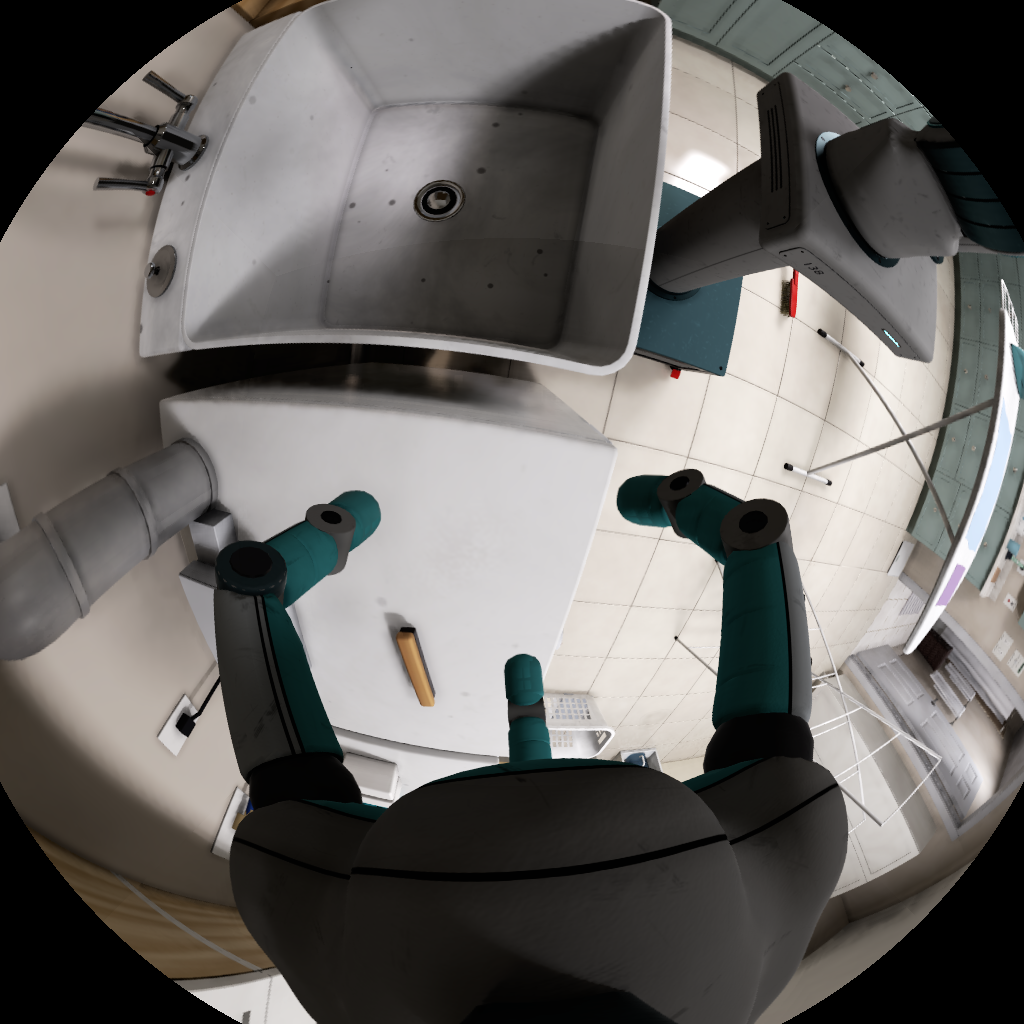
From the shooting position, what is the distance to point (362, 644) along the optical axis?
1.381ft

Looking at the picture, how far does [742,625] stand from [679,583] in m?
1.57

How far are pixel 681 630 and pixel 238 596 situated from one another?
1857mm

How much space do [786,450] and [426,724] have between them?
5.257 ft

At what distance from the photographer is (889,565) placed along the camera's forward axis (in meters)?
1.47

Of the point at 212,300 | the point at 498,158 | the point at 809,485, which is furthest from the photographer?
the point at 809,485

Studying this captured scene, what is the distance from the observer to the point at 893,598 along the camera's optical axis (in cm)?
164.0

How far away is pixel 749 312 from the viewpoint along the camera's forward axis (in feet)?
3.06

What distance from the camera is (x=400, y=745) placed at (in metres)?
0.57

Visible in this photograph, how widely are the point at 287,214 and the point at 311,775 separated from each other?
0.62 metres

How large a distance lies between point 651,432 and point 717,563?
0.69m

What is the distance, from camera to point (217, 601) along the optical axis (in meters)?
0.07

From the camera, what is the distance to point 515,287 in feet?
1.62

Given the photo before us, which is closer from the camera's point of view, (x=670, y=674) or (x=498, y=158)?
(x=498, y=158)

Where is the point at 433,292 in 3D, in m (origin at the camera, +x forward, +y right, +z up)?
(0.496, -0.132, 0.369)

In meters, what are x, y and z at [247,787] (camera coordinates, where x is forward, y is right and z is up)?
(0.489, -0.657, -0.684)

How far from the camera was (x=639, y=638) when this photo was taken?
1572mm

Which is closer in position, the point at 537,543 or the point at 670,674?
the point at 537,543

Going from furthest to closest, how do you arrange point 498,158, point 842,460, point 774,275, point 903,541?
point 903,541 → point 842,460 → point 774,275 → point 498,158

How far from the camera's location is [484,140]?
36.2cm

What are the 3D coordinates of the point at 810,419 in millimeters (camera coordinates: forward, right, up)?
(1093, 1304, 404)

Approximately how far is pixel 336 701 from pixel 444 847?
25.00 inches

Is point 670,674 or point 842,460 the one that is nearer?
point 842,460
